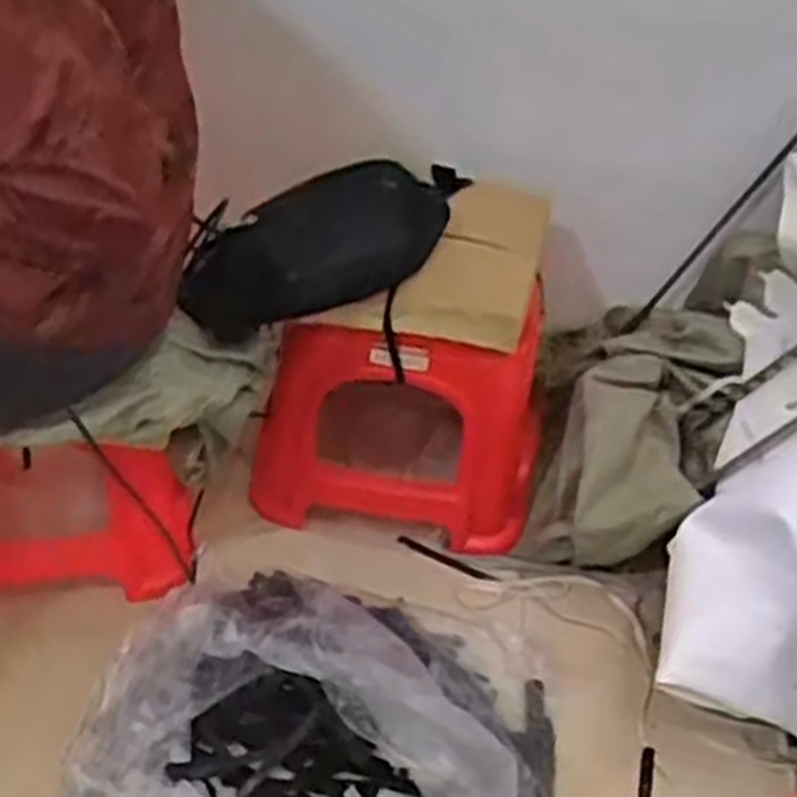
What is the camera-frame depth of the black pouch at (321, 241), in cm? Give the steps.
Edges: (179, 286), (451, 213)
Actual size parallel to the image plane ≈ 27.8 cm
Apparent size = √((451 - 179)² + (286 - 213)²) = 282 px
Focal length ≈ 1050 px
Depth = focal length × actual size / apparent size = 1050 × 27.8 / 282 = 103.5 cm
